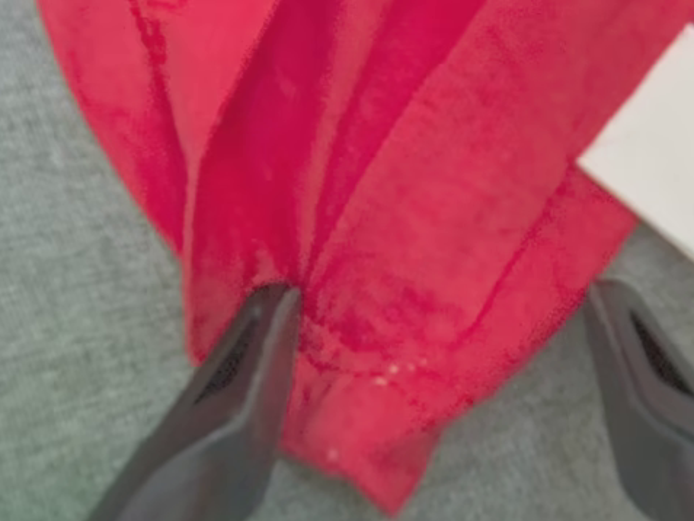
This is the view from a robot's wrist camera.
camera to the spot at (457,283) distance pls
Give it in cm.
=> Approximately 10.2 cm.
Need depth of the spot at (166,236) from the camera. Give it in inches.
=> Approximately 3.8 in.
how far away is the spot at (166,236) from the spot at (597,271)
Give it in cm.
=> Approximately 6.3 cm.
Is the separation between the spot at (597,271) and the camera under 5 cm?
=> No.
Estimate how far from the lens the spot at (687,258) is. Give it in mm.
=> Approximately 107 mm.
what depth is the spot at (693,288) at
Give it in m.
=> Approximately 0.107 m.
